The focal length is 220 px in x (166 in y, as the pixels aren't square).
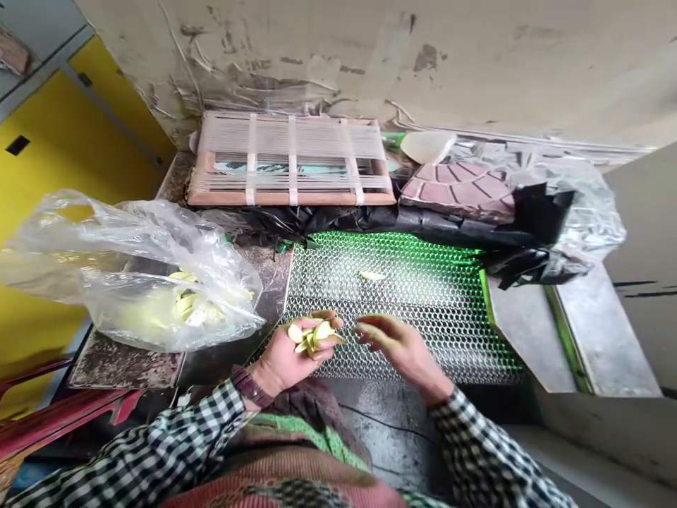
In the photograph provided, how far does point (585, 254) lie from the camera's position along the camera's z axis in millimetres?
431

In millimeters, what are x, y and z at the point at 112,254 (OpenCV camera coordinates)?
(-389, 1, 350)

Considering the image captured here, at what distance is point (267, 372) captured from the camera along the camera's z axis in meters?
0.27

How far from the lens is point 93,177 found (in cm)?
89.6

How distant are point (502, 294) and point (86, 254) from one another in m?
0.78

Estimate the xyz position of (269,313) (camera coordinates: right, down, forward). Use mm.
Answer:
(-131, 147, 402)

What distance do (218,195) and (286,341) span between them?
0.915 ft

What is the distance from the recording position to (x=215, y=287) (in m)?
0.30

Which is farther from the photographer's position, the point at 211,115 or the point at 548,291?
the point at 548,291

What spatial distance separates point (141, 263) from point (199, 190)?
0.773 feet

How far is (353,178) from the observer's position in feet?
1.17

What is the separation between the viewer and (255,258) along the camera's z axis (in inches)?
17.41

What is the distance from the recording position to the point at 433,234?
1.322 feet

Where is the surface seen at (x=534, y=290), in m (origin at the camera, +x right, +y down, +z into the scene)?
(0.431, 0.107, 0.529)

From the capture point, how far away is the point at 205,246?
327 mm

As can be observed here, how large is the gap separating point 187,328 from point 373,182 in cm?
41.3

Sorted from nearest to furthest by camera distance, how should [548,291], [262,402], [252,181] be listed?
[262,402], [252,181], [548,291]

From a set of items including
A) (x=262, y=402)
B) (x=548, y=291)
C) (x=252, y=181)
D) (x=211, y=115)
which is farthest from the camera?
(x=548, y=291)

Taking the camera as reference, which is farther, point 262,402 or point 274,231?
point 274,231

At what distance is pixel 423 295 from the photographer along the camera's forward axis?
0.51 metres

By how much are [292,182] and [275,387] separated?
367mm

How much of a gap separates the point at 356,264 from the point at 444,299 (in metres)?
0.22
